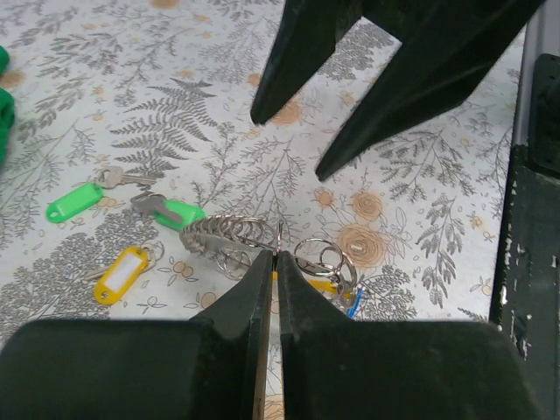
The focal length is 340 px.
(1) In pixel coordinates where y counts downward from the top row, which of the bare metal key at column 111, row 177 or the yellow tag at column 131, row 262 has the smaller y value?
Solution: the bare metal key
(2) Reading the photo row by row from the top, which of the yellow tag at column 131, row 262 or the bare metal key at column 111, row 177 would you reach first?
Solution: the bare metal key
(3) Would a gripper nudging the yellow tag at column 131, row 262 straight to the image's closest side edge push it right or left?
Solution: left
